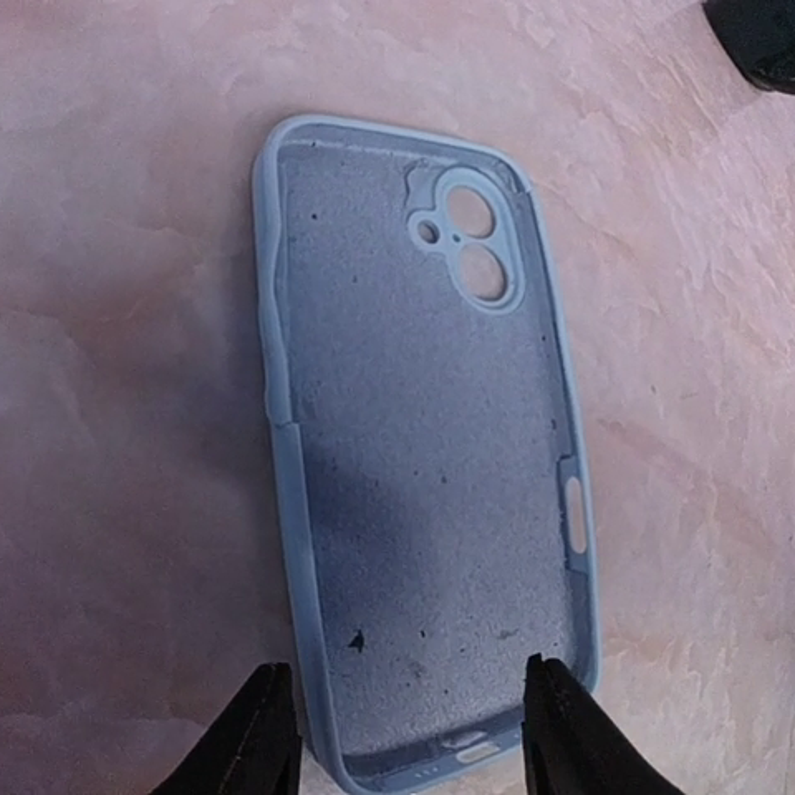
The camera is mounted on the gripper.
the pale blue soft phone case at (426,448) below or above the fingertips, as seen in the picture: Above.
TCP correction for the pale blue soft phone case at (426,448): 4 millimetres right and 18 millimetres up.
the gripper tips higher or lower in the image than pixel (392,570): Lower.
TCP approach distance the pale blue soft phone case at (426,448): 53 millimetres.
